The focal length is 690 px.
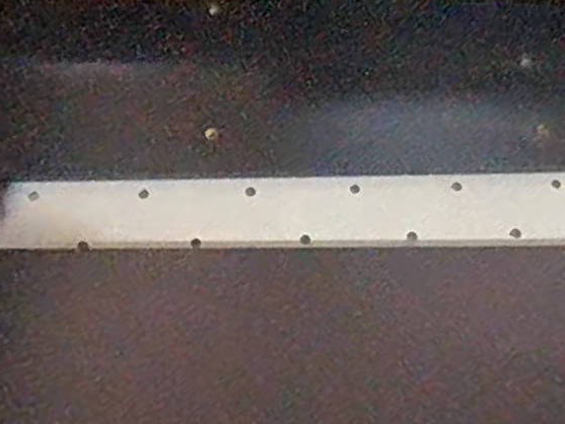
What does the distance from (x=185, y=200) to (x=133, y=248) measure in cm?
6.3

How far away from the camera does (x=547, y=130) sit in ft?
2.250

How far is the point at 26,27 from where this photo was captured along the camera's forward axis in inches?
27.69

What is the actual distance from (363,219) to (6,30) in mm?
409

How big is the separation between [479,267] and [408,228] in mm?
74

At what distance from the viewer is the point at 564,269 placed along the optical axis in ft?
2.039

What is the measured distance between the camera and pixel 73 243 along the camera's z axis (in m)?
0.634

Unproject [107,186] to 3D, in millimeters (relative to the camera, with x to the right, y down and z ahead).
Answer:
(-164, -26, 657)

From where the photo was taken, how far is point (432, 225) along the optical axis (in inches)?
25.65

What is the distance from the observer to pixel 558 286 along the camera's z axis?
24.43 inches

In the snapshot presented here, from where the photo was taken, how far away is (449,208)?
0.654 metres

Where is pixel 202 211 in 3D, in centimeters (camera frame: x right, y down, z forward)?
(-7.4, -0.2, 65.0)

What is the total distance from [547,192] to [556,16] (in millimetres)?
186

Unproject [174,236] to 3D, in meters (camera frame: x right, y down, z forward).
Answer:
(-0.097, 0.021, 0.638)

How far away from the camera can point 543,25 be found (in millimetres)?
686

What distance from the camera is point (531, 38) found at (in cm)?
68.9
